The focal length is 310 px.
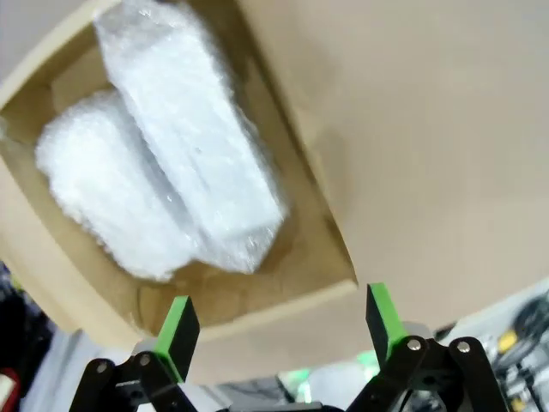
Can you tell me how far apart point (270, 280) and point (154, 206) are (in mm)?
114

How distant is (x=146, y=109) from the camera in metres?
0.15

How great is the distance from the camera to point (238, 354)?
38.6cm

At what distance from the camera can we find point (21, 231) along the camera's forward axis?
19.6cm

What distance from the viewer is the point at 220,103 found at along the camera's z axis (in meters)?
0.16

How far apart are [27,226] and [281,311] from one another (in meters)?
0.21

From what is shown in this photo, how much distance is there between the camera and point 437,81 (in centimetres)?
22.0

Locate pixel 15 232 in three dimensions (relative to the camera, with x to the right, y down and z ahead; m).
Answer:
(-0.230, 0.018, 0.205)

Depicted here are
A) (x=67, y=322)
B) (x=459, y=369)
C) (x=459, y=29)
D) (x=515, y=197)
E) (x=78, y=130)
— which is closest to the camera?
(x=459, y=369)

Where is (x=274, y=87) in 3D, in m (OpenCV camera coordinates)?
(-0.002, -0.093, 0.223)

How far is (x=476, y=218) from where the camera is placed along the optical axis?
0.29 m

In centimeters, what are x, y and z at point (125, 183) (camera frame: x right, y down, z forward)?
(-10.0, -1.8, 18.9)

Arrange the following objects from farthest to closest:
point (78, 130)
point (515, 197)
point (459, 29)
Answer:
point (515, 197), point (459, 29), point (78, 130)

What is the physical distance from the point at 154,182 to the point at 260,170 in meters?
0.07

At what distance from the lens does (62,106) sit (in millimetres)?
213

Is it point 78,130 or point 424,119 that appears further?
point 424,119

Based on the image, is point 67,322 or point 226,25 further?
point 67,322

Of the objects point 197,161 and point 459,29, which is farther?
point 459,29

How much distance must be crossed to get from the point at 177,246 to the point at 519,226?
376mm

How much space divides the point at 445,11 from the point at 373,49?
77 millimetres

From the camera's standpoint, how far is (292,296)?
22.3 centimetres

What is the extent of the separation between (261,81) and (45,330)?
76.27 inches

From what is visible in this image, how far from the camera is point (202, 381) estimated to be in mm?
426
